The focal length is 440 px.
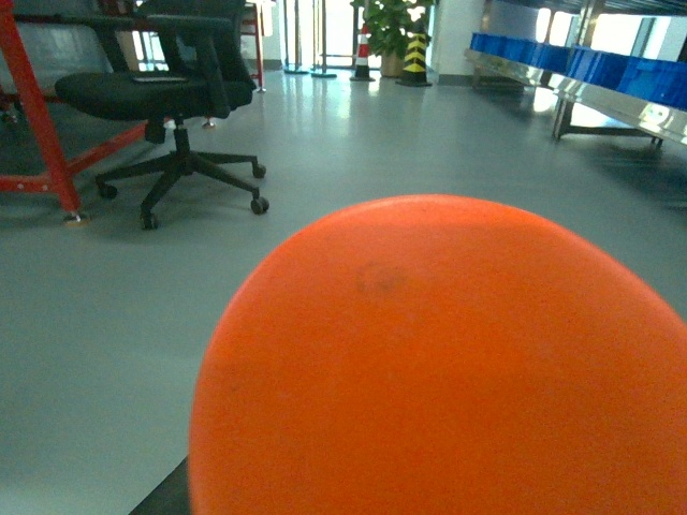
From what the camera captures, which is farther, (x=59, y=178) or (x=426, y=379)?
(x=59, y=178)

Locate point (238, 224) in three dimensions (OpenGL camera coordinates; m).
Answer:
(-0.384, 0.147, -1.489)

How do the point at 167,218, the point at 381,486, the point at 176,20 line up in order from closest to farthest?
1. the point at 381,486
2. the point at 176,20
3. the point at 167,218

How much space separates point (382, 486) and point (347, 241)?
0.046 meters

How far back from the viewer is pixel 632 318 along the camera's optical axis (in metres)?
0.076

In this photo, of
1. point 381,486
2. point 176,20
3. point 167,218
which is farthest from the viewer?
point 167,218

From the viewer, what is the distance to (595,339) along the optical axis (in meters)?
0.073

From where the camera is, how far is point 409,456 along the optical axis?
6.4 cm

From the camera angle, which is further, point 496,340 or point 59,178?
point 59,178

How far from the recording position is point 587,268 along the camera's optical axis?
0.083 m

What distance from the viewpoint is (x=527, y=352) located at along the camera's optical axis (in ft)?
0.238

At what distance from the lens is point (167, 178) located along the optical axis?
151.4 centimetres

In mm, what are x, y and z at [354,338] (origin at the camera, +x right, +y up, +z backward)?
(1, -12, -74)

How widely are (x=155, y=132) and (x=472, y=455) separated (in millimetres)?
1663

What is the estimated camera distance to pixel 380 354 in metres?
0.073

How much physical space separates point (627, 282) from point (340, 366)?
2.26 inches

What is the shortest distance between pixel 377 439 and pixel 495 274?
0.038m

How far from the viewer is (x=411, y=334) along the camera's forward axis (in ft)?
0.245

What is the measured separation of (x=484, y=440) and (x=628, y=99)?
2.144 meters

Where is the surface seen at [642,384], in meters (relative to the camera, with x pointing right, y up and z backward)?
(0.047, -0.019, -0.069)

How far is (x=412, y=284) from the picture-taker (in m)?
0.080

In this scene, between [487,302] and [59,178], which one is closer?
[487,302]

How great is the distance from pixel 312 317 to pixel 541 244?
0.158 feet
